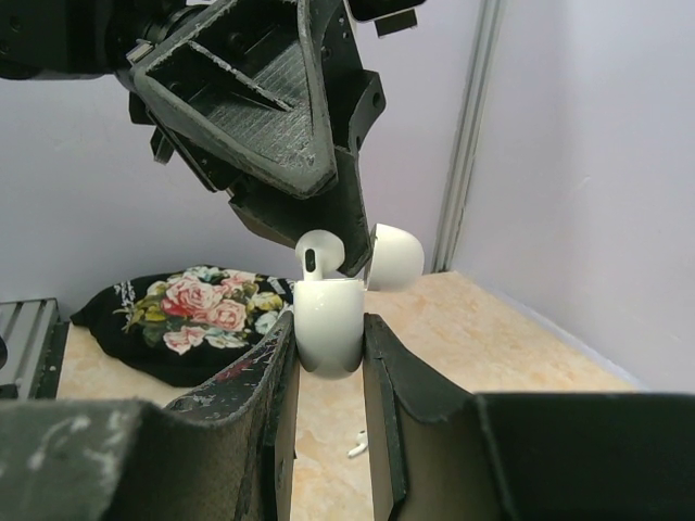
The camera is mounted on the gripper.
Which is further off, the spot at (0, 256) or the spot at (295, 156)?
spot at (0, 256)
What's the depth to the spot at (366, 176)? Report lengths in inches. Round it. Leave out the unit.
32
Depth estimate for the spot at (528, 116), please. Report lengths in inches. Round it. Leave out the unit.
29
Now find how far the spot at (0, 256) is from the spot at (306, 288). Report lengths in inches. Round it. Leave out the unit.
27
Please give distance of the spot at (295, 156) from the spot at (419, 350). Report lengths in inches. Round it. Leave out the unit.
21
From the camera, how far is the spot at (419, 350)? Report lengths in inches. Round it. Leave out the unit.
25
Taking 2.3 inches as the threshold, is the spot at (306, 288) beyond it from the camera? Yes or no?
Yes
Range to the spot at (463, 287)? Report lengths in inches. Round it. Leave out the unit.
33
